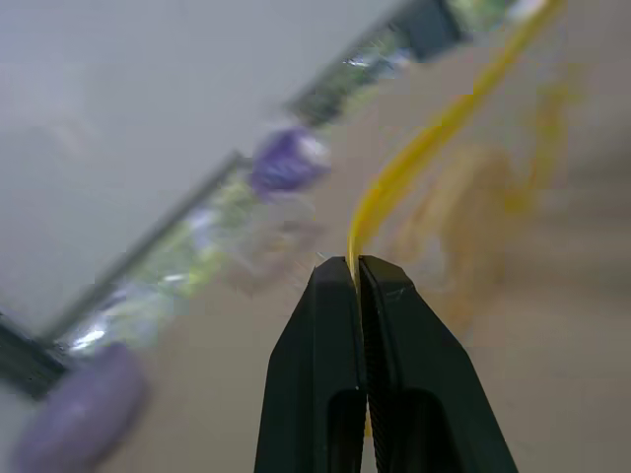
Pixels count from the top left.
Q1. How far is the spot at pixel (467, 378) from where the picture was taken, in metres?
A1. 0.062 metres

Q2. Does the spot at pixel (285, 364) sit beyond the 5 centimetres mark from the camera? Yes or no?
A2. Yes

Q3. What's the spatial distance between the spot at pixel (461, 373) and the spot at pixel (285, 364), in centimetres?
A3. 2.9 centimetres

